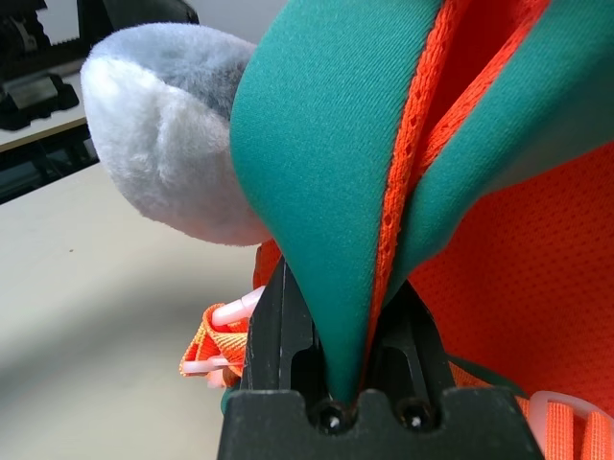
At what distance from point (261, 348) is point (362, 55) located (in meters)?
0.061

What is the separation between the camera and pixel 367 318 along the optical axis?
0.244 ft

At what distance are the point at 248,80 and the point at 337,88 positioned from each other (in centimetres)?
2.1

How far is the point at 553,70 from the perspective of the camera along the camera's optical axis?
2.28 inches

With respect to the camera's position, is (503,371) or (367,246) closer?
(367,246)

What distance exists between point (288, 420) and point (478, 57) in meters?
0.073

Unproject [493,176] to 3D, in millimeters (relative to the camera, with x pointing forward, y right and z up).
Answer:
(65, 33, 9)

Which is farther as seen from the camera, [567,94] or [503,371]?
[503,371]

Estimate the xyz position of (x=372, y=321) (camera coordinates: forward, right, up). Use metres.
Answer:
(0.075, 0.014, -0.018)

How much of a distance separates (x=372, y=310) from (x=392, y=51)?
0.048 meters

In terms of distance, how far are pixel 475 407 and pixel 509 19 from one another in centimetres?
6.9

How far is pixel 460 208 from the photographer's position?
0.221ft

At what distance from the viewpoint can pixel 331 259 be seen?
0.074 meters

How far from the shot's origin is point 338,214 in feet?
0.233

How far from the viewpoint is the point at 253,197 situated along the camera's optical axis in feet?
0.280

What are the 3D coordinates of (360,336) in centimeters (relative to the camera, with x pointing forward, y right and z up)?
(7.6, 1.2, -2.2)

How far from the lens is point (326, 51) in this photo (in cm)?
7.0

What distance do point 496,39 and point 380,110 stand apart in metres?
0.027

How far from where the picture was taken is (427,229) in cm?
6.8

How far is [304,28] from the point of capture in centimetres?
7.3
